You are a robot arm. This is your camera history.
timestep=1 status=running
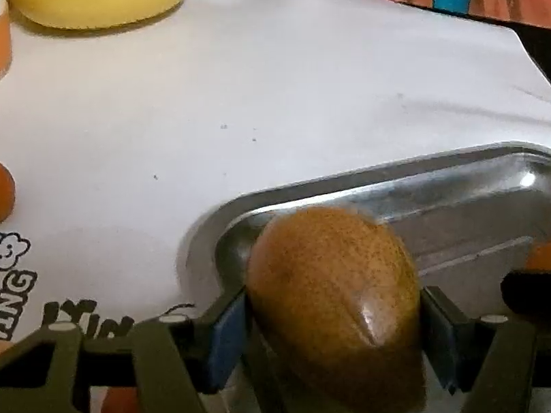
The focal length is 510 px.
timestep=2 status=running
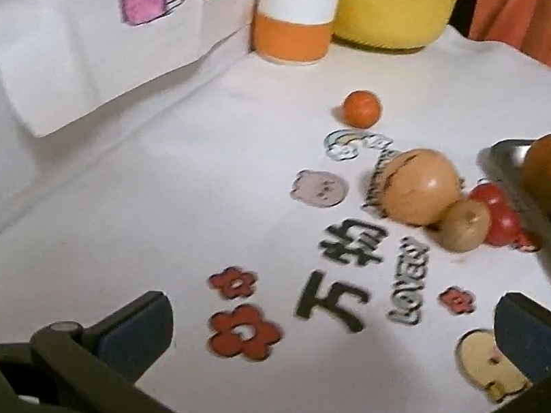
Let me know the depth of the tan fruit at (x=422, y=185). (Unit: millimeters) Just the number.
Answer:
279
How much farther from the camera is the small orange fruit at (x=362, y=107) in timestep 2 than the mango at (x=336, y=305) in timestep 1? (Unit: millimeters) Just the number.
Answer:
258
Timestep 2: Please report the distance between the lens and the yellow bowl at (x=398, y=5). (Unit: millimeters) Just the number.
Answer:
512
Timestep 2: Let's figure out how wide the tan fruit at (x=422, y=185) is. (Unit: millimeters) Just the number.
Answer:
45
